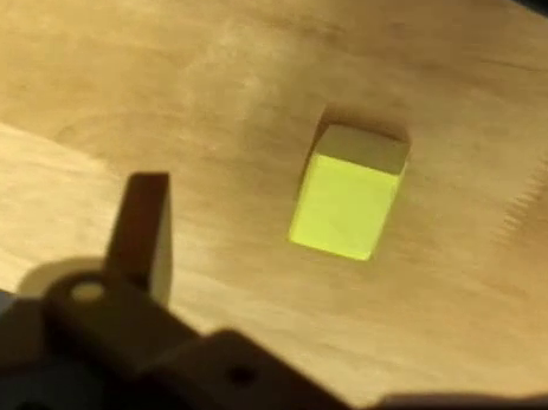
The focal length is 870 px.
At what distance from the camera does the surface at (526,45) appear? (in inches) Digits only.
10.9
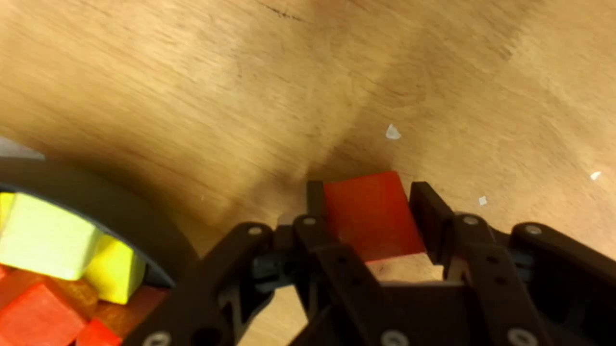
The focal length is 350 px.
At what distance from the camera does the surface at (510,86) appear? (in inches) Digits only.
6.5
